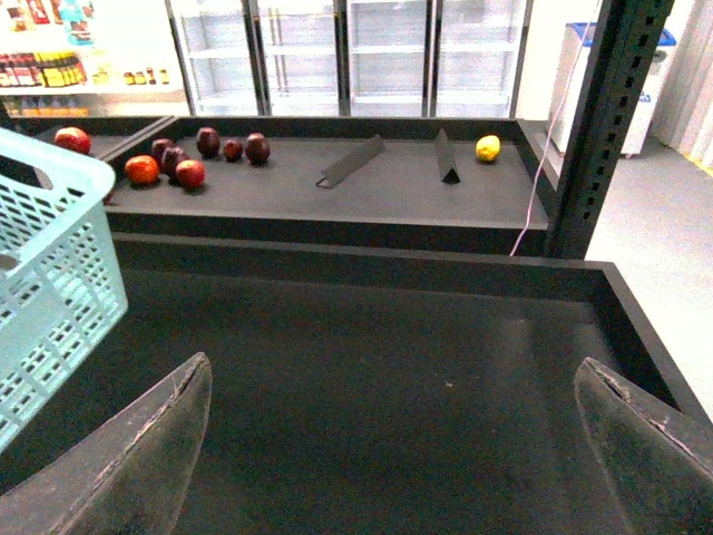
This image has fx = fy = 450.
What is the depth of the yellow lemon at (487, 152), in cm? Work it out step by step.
Physical span ≈ 8.2 cm
Opposite edges: (487, 135), (487, 163)
Span in the image = 163 − 135 = 28 px
Distance = focal length × physical span / span in the image = 450 × 8.2 / 28 = 131.8 cm
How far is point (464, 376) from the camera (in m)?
0.64
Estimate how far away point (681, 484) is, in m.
0.07
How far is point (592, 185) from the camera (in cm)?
69.5
